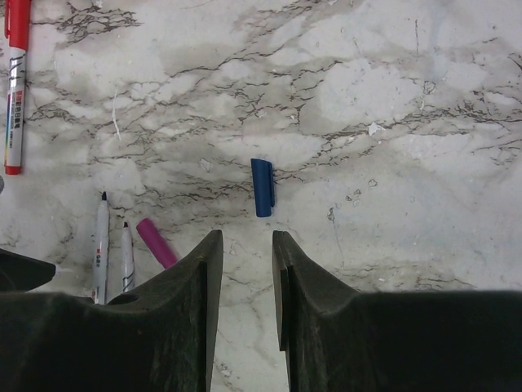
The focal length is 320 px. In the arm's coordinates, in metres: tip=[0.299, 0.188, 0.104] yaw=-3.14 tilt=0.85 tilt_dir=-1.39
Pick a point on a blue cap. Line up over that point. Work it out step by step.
Blue cap: pixel (262, 167)
Spot straight below the gripper: (274, 216)
Error right in the image ≈ -0.007 m
Error up in the image ≈ 0.035 m
Image right, in the arm's axes = (cos(yaw), sin(yaw)) = (cos(-3.14), sin(-3.14)) = (-1.000, -0.002)
Image up, in the arm's axes = (-sin(yaw), cos(yaw)) = (0.002, -1.000)
Move = error right * image right + error up * image up = -0.007 * (-1.000, -0.002) + 0.035 * (0.002, -1.000) = (0.007, -0.035) m
New position = tip + move = (0.299, 0.188) + (0.007, -0.035) = (0.306, 0.153) m
Distance to move = sqrt(0.007^2 + (-0.035)^2) = 0.036 m
Lined up already (within 0.02 m)? 0.036 >= 0.02, so no
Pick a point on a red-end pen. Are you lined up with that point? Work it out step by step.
Red-end pen: pixel (17, 71)
Spot straight below the gripper: (274, 216)
Error right in the image ≈ -0.205 m
Error up in the image ≈ 0.114 m
Image right, in the arm's axes = (cos(yaw), sin(yaw)) = (cos(-3.14), sin(-3.14)) = (-1.000, -0.002)
Image up, in the arm's axes = (-sin(yaw), cos(yaw)) = (0.002, -1.000)
Move = error right * image right + error up * image up = -0.205 * (-1.000, -0.002) + 0.114 * (0.002, -1.000) = (0.205, -0.114) m
New position = tip + move = (0.299, 0.188) + (0.205, -0.114) = (0.504, 0.074) m
Distance to move = sqrt(0.205^2 + (-0.114)^2) = 0.235 m
Lined up (within 0.02 m)? 0.235 >= 0.02, so no
